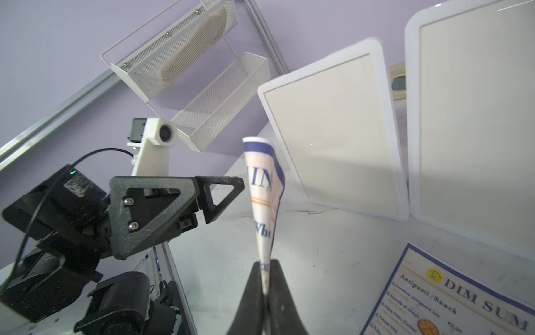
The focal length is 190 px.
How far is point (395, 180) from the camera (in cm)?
22.5
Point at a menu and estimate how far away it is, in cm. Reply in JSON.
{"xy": [432, 301], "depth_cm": 19.4}
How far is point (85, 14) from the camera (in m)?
0.45
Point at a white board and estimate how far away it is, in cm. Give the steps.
Location: (327, 103)
Edges: (316, 62), (383, 216)
Span in pixels = sqrt((383 - 316)^2 + (216 - 62)^2) = 168 px
Physical span ≈ 21.9 cm
Distance = focal length * physical span / span in pixels = 190 * 21.9 / 168 = 24.8 cm
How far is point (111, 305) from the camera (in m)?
0.27
